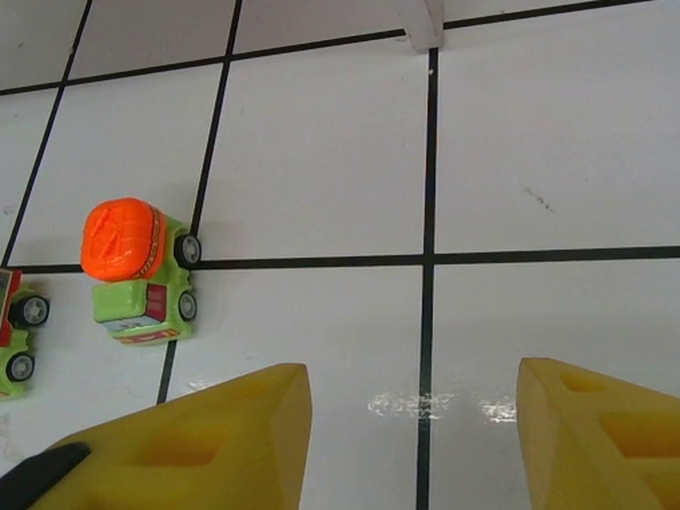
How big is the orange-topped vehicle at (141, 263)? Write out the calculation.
Actual span ≈ 5.4 cm
Endpoints: (141, 200), (141, 343)
Span in pixels = 343 − 200 = 143 px
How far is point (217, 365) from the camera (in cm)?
19.3
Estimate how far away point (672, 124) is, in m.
0.179
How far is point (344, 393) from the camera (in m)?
0.177
